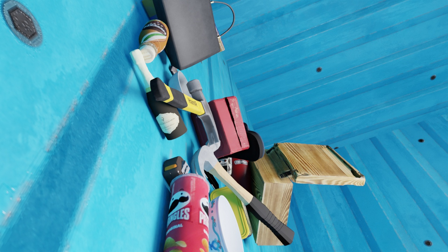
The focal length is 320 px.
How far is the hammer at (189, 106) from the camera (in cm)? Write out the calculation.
Edge pixels: (150, 82), (220, 142)
Real size across the view ≈ 19.3 cm
Size in the image = sqrt((220 - 150)^2 + (142 - 82)^2) = 92 px
Distance from the camera = focal length * real size / size in the image = 320 * 19.3 / 92 = 67.1 cm
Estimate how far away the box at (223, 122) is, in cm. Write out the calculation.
Edge pixels: (212, 100), (230, 154)
Real size across the view ≈ 16.1 cm
Size in the image = sqrt((230 - 212)^2 + (154 - 100)^2) = 57 px
Distance from the camera = focal length * real size / size in the image = 320 * 16.1 / 57 = 90.4 cm
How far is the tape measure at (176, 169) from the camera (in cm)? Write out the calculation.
Edge pixels: (163, 176), (185, 160)
Real size across the view ≈ 5.2 cm
Size in the image = sqrt((185 - 163)^2 + (176 - 160)^2) = 27 px
Distance from the camera = focal length * real size / size in the image = 320 * 5.2 / 27 = 61.6 cm
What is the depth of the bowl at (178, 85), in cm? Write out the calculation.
Edge pixels: (168, 84), (191, 96)
Real size across the view ≈ 6.7 cm
Size in the image = sqrt((191 - 168)^2 + (96 - 84)^2) = 26 px
Distance from the camera = focal length * real size / size in the image = 320 * 6.7 / 26 = 82.5 cm
